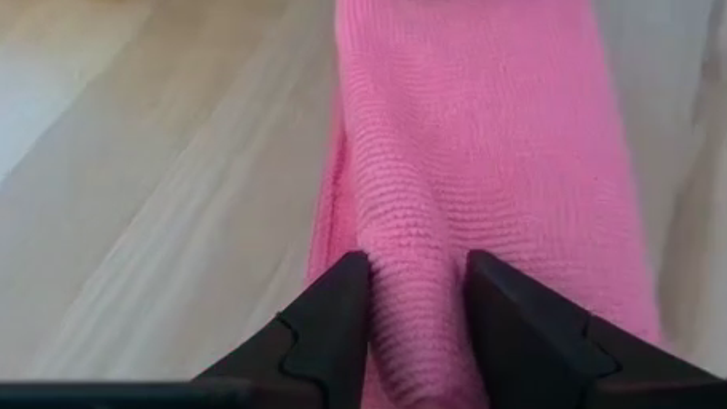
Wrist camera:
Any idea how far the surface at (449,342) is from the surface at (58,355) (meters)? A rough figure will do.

approx 0.10 meters

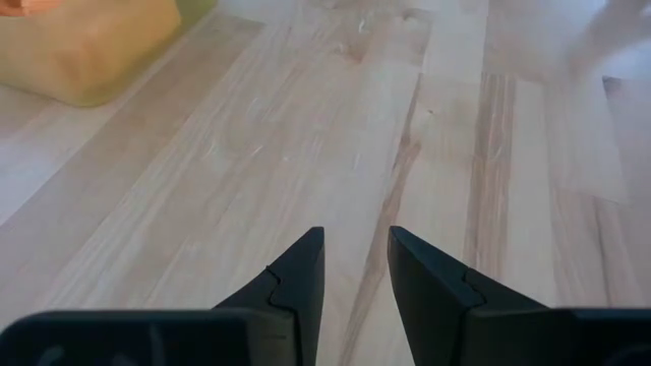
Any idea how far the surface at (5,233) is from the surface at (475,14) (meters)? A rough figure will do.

approx 0.40 meters

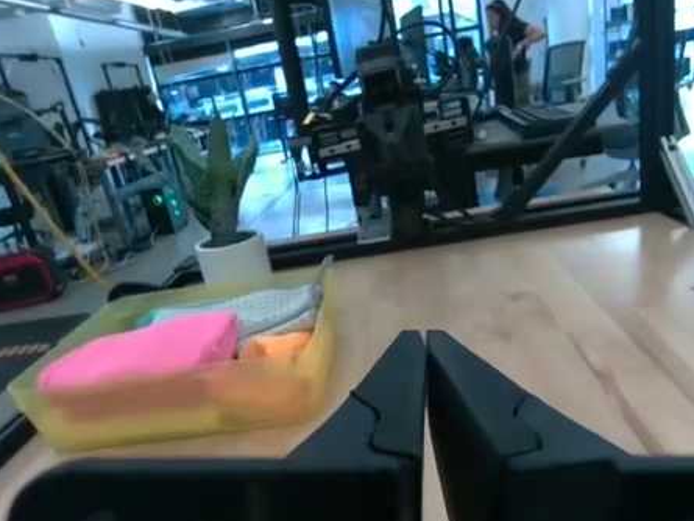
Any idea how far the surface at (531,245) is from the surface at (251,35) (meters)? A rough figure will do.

approx 4.45 meters

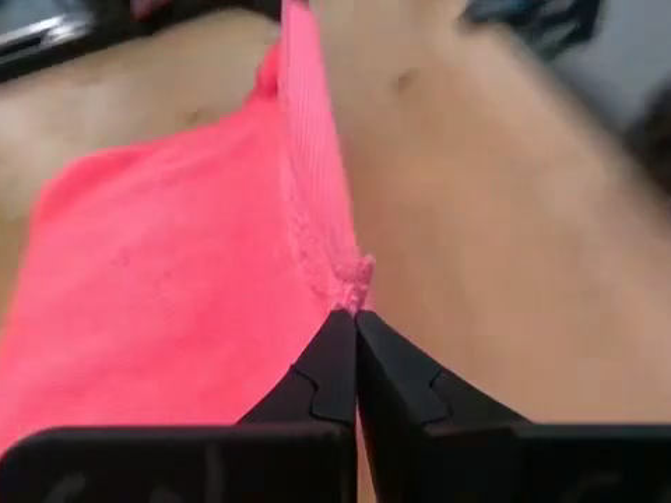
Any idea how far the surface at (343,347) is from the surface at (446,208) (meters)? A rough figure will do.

approx 0.19 meters

